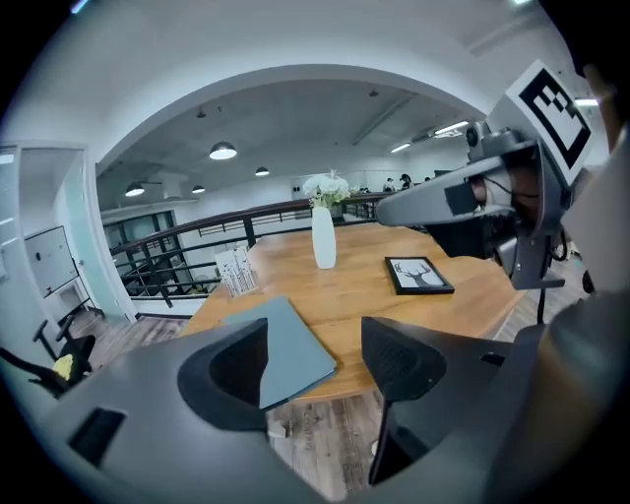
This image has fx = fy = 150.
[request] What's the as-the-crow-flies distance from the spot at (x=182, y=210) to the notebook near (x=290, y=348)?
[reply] They're about 7326mm apart.
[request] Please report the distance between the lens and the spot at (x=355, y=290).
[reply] Maybe 372mm.
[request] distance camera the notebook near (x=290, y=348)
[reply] Estimated at 225mm.
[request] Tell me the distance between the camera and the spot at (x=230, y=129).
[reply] About 2859mm from the camera.
